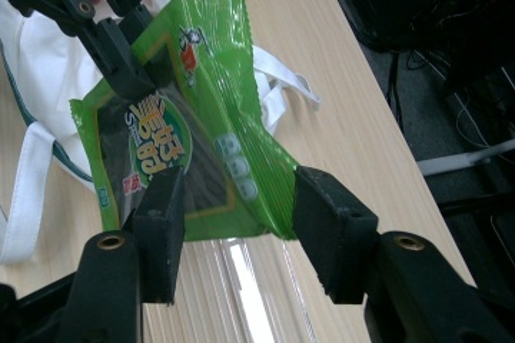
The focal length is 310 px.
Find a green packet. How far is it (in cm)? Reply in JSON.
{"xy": [193, 126], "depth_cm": 14.2}
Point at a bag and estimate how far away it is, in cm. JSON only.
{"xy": [52, 70], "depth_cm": 31.5}
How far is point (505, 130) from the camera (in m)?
1.580
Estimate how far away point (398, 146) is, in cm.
48.2
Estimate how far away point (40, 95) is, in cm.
30.8
